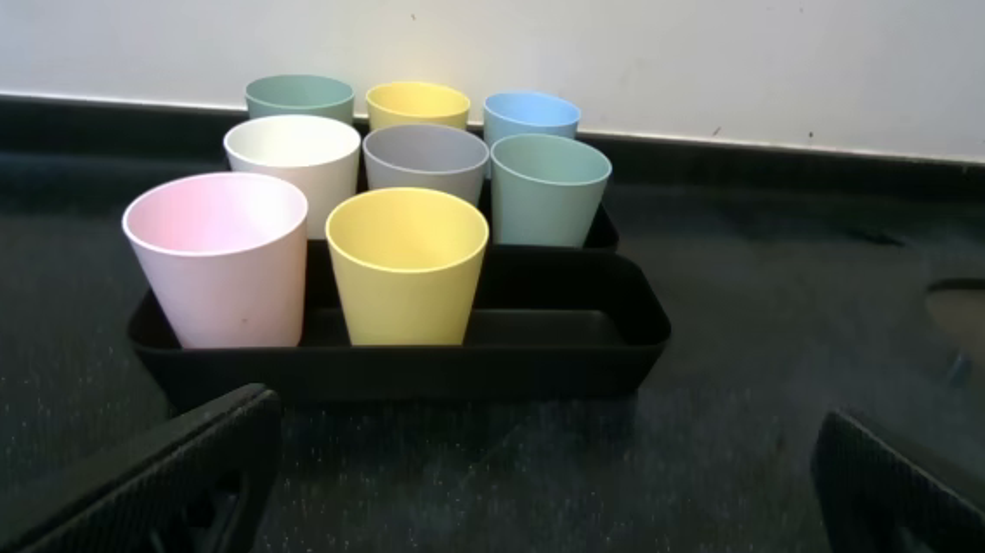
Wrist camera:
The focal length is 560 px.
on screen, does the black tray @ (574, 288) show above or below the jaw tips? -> above
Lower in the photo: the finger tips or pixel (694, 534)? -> pixel (694, 534)
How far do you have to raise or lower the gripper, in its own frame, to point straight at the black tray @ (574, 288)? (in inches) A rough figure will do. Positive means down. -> 4
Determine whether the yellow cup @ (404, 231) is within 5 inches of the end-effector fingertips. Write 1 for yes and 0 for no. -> 0
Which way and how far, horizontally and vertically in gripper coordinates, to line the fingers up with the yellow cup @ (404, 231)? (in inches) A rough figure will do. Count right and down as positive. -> [-3, 2]
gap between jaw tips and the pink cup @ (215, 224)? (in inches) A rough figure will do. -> 9
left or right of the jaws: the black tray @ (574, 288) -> right
